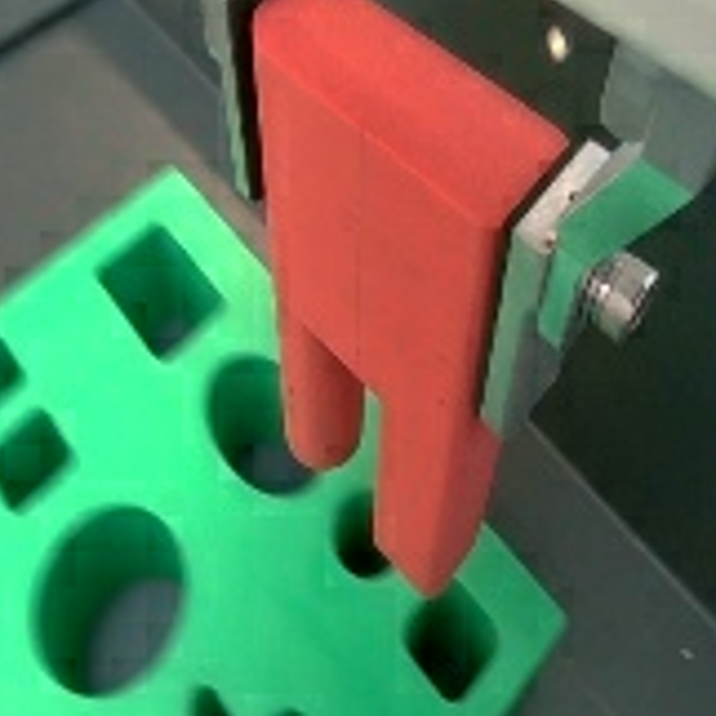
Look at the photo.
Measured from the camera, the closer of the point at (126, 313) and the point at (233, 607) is the point at (233, 607).
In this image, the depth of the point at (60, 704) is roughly 223mm.
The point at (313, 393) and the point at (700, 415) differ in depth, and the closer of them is the point at (313, 393).
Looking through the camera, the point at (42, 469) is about 290mm away.
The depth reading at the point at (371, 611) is 239mm.
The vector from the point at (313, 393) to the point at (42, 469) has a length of 166mm.
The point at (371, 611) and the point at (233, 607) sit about 48mm from each other.
